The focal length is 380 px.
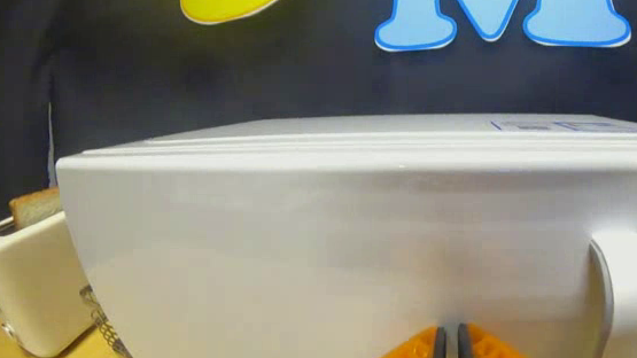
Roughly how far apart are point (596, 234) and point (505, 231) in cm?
3.4

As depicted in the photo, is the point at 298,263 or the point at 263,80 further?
the point at 263,80

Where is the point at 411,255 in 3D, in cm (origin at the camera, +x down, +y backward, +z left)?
(3.1, -12.6, -3.1)

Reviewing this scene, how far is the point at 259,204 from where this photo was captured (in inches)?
5.54

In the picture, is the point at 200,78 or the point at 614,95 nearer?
the point at 614,95

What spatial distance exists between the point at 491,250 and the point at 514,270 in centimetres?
1.3

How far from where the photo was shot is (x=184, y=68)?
602 millimetres

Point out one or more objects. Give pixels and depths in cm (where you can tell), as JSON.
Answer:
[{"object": "cream toaster", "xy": [26, 282]}, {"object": "white microwave", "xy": [354, 257], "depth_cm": 13.4}]

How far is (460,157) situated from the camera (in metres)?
0.113

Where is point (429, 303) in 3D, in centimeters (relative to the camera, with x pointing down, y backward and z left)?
(5.4, -12.9, -3.9)

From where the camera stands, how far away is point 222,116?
0.588m

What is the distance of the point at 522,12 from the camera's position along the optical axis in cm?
37.9

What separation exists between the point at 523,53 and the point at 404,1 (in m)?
0.177

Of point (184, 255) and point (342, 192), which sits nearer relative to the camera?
point (342, 192)

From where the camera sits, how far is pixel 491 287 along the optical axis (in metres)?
0.119

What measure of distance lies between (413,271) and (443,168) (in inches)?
1.76

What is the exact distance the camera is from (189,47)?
591mm

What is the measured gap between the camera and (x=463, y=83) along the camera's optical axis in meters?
0.432
